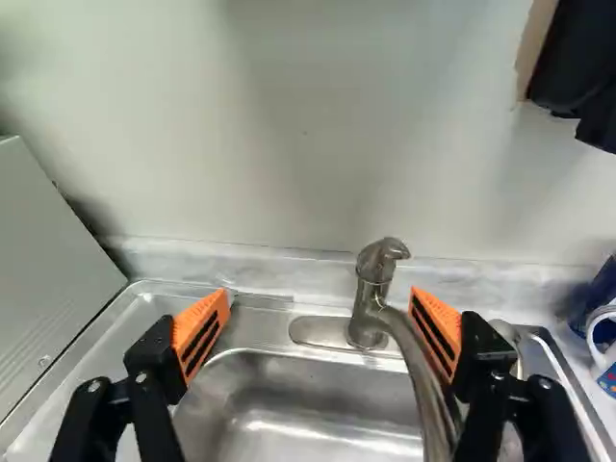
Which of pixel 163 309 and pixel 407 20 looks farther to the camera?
pixel 163 309

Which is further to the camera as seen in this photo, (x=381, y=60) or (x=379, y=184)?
(x=379, y=184)

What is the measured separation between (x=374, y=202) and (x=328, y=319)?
22.2cm

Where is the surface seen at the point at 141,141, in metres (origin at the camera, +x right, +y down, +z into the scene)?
(-0.265, -0.149, 0.344)

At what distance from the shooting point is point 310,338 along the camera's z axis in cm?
39.4

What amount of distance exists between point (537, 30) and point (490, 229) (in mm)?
243

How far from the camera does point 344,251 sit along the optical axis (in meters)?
0.426

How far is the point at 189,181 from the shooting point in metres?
0.376

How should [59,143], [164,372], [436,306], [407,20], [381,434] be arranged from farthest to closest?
1. [381,434]
2. [59,143]
3. [407,20]
4. [436,306]
5. [164,372]

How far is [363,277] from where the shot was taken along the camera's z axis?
0.291m

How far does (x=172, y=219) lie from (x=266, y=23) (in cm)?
35.1

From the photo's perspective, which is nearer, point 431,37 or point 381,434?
point 431,37

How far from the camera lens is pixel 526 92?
24.3cm

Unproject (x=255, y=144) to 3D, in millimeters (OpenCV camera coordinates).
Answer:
(-86, -134, 324)

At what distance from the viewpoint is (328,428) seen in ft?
1.472

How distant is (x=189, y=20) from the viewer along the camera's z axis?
0.803 ft

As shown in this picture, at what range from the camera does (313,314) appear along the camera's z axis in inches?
17.07

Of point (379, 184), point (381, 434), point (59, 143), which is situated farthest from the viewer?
point (381, 434)

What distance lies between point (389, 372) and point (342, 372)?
0.246ft

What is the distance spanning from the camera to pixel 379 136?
294 millimetres

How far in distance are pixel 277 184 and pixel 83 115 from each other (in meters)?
0.300

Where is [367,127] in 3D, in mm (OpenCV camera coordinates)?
(64, -142, 290)

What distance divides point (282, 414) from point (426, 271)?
0.398m
